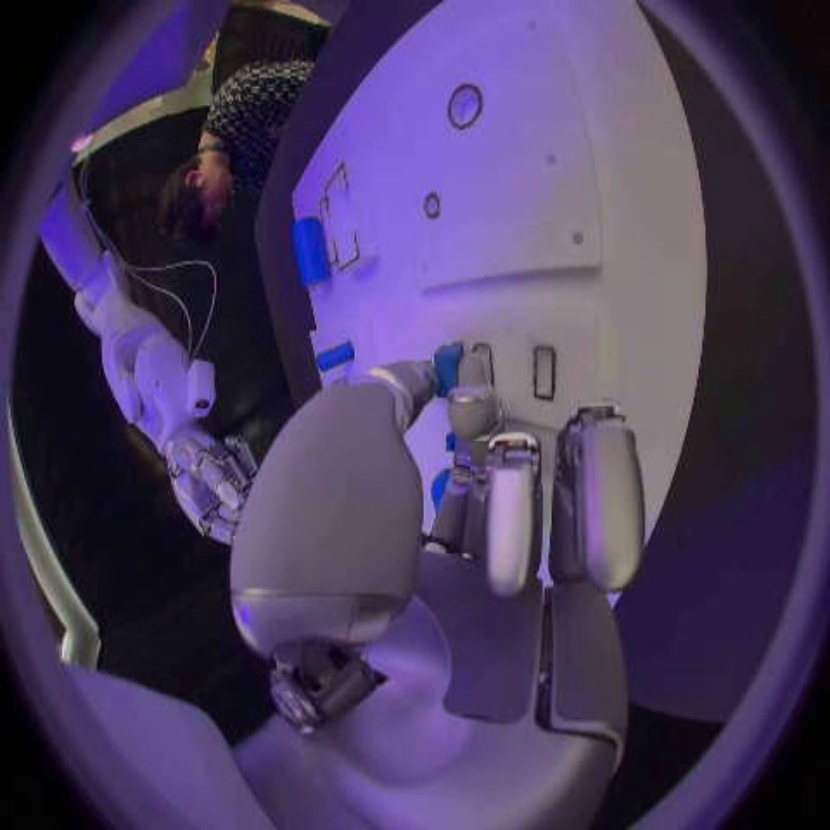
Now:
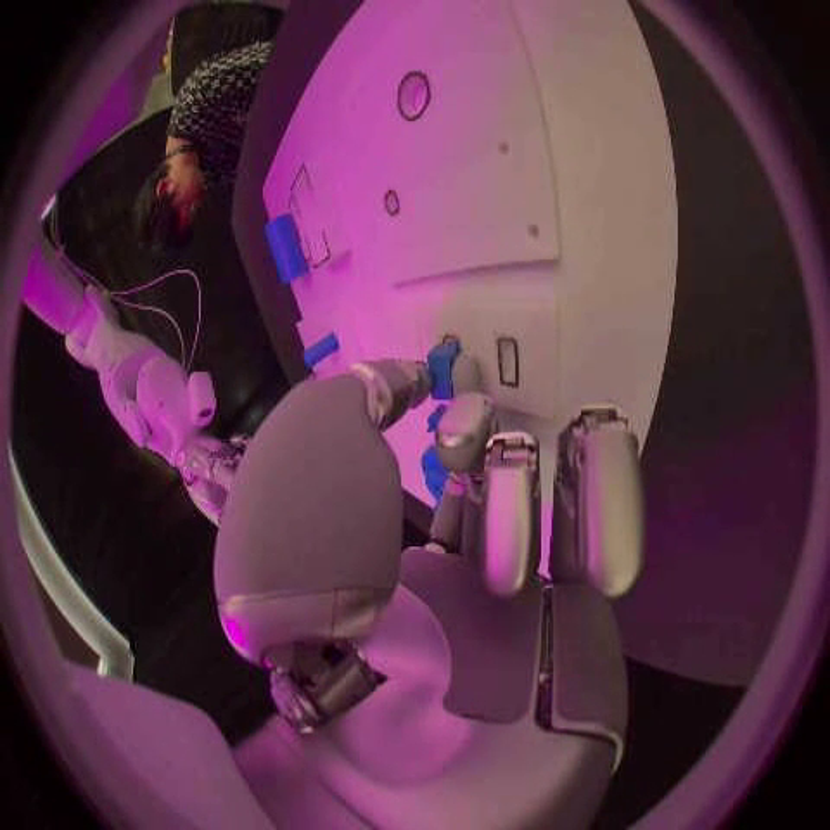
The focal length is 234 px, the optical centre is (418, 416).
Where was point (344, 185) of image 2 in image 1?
[382, 188]
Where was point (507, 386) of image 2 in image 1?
[540, 399]
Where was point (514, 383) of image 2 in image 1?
[549, 396]
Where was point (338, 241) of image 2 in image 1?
[367, 244]
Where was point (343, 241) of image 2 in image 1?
[372, 245]
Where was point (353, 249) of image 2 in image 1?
[382, 255]
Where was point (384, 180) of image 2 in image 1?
[427, 183]
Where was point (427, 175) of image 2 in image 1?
[473, 180]
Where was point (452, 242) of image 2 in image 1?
[493, 246]
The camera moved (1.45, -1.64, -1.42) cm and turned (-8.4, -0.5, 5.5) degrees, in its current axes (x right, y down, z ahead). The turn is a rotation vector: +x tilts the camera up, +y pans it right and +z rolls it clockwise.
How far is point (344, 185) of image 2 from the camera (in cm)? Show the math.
Same point in image 1: (382, 188)
Lens distortion: too large to triangulate
Estimated depth ≈ 13.5 cm
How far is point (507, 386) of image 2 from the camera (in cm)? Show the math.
Same point in image 1: (540, 399)
Lens distortion: too large to triangulate
Estimated depth ≈ 12.6 cm
